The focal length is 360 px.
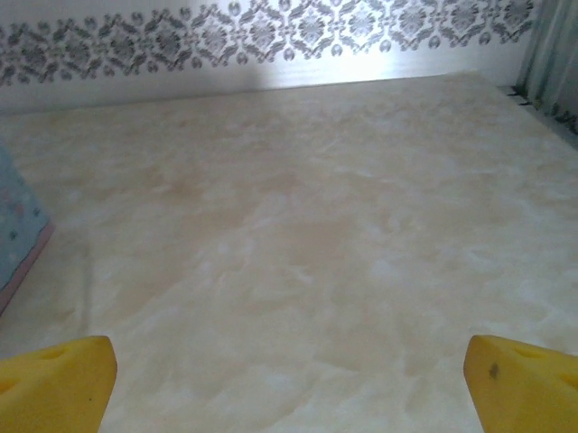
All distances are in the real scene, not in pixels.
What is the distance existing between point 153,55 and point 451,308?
0.450 metres

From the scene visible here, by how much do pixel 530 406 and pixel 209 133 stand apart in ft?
1.204

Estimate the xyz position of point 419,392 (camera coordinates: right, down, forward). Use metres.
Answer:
(0.060, 0.079, 0.161)

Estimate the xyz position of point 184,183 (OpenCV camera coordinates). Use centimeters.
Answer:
(-9.2, -3.3, 31.3)

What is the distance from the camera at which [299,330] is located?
0.628ft

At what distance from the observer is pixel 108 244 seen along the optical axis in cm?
25.9

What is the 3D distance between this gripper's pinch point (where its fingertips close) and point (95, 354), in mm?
48

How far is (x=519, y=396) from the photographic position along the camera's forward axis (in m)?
0.074

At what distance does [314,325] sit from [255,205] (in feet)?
0.388

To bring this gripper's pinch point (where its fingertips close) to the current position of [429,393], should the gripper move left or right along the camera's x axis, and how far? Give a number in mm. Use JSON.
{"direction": "right", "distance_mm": 63}

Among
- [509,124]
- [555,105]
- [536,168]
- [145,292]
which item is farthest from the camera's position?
[555,105]

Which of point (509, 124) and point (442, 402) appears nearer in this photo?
point (442, 402)

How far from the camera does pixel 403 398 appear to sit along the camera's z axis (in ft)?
0.523

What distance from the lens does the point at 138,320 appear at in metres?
0.205

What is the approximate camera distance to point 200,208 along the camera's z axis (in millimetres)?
283

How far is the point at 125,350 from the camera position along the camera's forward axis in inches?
7.52

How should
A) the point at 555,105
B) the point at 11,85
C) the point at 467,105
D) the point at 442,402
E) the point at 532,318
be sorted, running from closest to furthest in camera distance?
the point at 442,402 < the point at 532,318 < the point at 467,105 < the point at 555,105 < the point at 11,85

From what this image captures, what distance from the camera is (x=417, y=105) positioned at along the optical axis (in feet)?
1.291

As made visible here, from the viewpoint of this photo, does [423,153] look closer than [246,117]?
Yes

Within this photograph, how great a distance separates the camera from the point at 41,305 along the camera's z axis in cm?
22.0

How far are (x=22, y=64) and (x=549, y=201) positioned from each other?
1.989 feet

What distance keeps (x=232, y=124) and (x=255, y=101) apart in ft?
0.216

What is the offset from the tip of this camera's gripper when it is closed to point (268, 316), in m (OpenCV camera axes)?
(-0.012, 0.019, 0.107)

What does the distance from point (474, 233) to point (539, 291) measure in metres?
0.053

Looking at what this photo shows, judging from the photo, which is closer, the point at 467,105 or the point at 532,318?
the point at 532,318

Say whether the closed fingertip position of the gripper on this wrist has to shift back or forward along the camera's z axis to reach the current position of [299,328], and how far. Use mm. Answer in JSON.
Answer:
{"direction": "forward", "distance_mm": 99}

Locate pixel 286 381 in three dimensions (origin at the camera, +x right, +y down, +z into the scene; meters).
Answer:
(-0.001, 0.078, 0.171)
